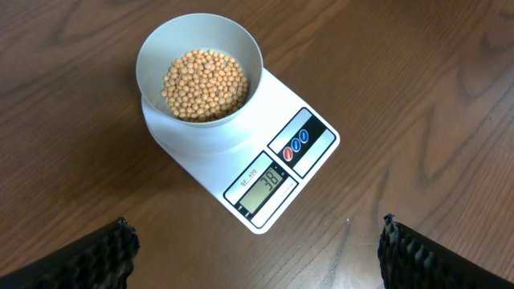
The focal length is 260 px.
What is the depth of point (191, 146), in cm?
27.6
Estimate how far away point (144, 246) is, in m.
0.28
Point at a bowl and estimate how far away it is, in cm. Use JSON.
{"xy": [204, 31], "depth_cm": 28.0}
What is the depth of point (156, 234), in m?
0.28
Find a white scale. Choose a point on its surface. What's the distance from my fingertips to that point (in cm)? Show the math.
Where the fingertips would meet: at (256, 236), depth ≈ 9.5 cm
White scale: at (254, 157), depth ≈ 29.1 cm
Ahead = object depth - fingertip depth = 29.1 - 9.5 = 19.6 cm
Right of the fingertips ≈ -0.4 cm
Down from the fingertips ≈ -1.9 cm
Distance = √(ahead² + right² + down²) = √(19.6² + (-0.4)² + (-1.9)²) = 19.7 cm
